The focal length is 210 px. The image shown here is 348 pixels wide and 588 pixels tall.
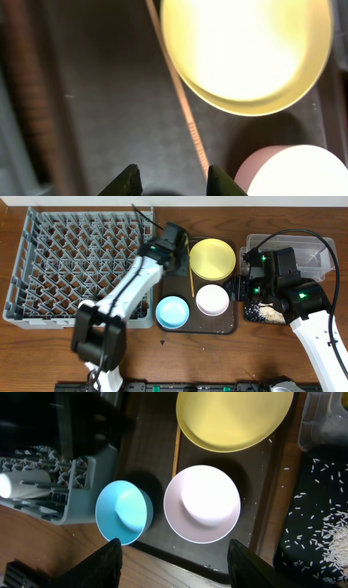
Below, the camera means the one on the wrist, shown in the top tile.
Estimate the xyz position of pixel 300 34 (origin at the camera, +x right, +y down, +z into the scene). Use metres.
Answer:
(0.142, -0.072, 0.234)

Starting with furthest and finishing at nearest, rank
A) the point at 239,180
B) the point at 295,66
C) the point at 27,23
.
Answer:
the point at 295,66 > the point at 239,180 > the point at 27,23

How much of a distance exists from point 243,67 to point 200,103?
61 mm

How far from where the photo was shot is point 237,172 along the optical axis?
22.5 cm

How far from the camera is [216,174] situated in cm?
8.1

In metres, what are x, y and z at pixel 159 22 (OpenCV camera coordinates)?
(-0.015, -0.075, 0.206)

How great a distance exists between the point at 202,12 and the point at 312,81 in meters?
0.138

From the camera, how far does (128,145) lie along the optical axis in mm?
201

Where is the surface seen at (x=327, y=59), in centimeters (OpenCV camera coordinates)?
(18.3, -4.6, 24.6)

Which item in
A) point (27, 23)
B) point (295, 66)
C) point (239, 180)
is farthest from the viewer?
point (295, 66)

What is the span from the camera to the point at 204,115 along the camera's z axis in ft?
0.711

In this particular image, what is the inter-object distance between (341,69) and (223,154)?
178 millimetres

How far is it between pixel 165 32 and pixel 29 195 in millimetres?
173

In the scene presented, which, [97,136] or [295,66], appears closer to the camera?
[97,136]

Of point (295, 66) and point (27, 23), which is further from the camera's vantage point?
point (295, 66)

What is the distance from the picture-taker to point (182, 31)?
0.206 meters

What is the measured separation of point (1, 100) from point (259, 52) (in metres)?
0.241

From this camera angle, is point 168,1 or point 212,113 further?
point 212,113

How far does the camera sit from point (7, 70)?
7.01 inches

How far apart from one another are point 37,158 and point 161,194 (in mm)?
123

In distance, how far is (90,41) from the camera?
0.193m

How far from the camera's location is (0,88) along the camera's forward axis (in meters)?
0.157

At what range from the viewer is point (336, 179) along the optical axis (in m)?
0.202
